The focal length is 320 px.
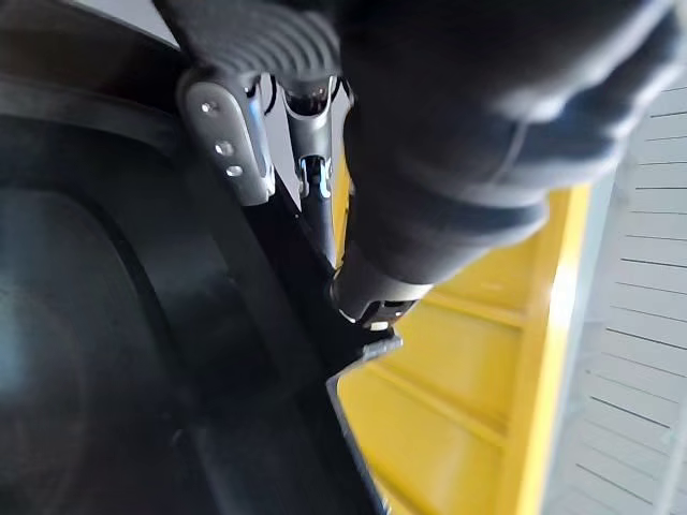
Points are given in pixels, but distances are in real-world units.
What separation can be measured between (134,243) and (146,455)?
116 millimetres

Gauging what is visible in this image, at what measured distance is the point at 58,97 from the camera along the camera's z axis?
13.7 centimetres

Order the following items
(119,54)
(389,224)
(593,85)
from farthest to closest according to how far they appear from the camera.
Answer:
1. (119,54)
2. (389,224)
3. (593,85)

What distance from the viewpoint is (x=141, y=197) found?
17.8 centimetres

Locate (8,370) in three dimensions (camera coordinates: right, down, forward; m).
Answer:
(-0.172, 0.052, 0.159)

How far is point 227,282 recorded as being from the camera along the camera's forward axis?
0.527ft

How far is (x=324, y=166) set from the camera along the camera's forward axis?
0.469 ft

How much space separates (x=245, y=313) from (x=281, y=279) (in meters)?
0.03

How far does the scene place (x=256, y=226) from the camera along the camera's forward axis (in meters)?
0.14

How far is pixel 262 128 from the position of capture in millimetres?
109

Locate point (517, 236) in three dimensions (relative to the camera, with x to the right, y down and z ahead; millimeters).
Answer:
(33, -6, 64)

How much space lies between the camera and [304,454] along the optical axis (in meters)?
0.14

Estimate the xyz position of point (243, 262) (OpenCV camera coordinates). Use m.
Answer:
(-0.051, -0.002, 0.152)

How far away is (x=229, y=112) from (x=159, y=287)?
13.1 cm

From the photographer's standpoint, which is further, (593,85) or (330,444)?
(330,444)

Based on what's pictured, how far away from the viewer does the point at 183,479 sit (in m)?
0.17

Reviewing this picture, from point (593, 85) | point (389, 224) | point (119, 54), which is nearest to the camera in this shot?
point (593, 85)

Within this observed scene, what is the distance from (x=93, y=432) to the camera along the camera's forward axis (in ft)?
0.55

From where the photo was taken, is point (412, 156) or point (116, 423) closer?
point (412, 156)

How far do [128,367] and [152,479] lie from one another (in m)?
0.06

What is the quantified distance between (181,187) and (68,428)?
0.14 metres

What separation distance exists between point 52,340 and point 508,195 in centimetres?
22.9
